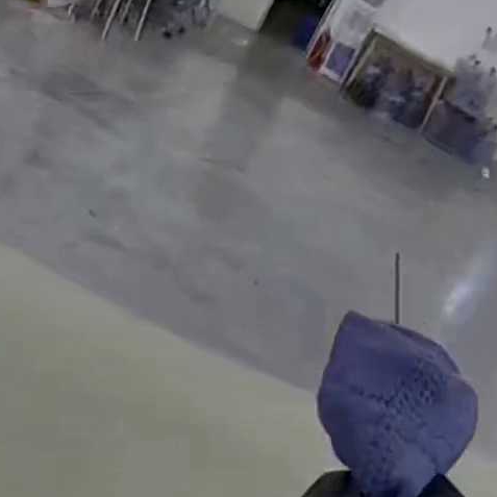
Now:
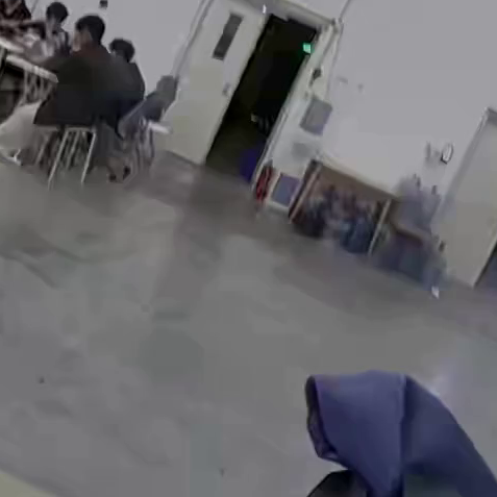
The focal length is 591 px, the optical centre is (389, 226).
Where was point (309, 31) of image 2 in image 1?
out of view
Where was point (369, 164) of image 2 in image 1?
[427, 41]
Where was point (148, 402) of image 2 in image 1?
[199, 244]
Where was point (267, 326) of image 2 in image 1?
[319, 185]
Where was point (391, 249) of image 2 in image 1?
[444, 125]
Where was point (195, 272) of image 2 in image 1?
[249, 128]
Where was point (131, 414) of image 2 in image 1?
[181, 253]
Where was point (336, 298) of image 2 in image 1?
[387, 167]
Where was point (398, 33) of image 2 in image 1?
out of view
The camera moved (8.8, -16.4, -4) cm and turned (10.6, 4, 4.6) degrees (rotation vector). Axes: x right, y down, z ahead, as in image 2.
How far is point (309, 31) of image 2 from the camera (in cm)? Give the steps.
Match in image 1: out of view, so can't triangulate
Depth by eye ≈ 661.8 cm
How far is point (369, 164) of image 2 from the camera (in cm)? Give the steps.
Match in image 1: (427, 41)
Lens distortion: too large to triangulate
Depth by eye ≈ 685.3 cm
